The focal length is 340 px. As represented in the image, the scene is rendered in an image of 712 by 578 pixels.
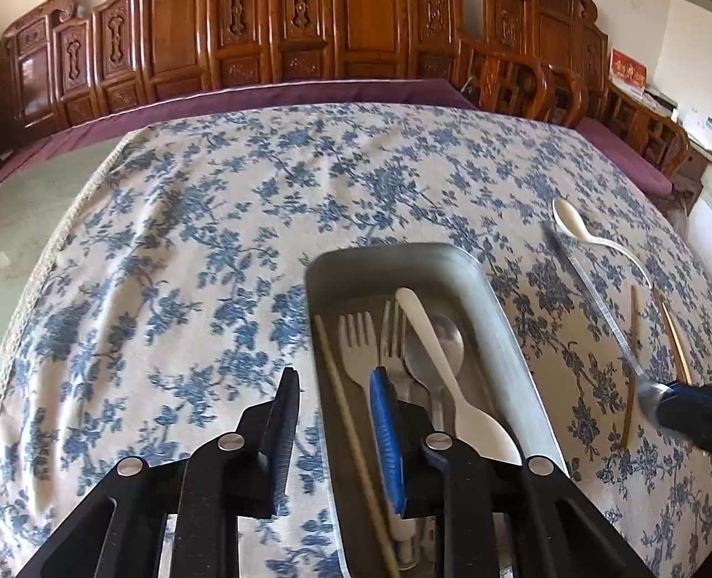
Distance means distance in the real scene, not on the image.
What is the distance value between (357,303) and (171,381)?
0.15 meters

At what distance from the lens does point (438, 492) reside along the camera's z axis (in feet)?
0.21

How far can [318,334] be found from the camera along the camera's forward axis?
242 mm

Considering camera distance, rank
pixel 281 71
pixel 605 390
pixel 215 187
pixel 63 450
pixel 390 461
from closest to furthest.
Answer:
1. pixel 390 461
2. pixel 63 450
3. pixel 605 390
4. pixel 215 187
5. pixel 281 71

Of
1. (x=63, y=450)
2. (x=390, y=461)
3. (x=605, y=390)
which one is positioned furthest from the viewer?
(x=605, y=390)

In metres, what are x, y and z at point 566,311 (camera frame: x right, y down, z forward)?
(0.199, 0.020, 0.275)

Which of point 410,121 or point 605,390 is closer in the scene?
point 605,390

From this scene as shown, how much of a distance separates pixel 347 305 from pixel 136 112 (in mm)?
1173

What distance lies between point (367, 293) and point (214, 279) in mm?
131

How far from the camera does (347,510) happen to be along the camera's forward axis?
0.540 feet

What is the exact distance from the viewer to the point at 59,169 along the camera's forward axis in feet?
1.39

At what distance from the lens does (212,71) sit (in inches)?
37.41

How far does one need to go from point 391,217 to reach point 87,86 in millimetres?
1395

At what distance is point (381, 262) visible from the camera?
0.789ft

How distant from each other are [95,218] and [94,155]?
244 mm

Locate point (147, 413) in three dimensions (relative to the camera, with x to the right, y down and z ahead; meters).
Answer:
(-0.145, 0.087, 0.193)

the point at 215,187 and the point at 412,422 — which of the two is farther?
the point at 215,187

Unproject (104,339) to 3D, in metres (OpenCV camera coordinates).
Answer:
(-0.206, 0.041, 0.221)

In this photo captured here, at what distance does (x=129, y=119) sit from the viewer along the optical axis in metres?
0.84

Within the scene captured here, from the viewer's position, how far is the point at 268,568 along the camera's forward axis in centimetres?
14.0

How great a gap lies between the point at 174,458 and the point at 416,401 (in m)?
0.17

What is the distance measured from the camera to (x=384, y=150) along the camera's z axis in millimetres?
438

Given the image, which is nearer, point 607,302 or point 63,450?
point 63,450
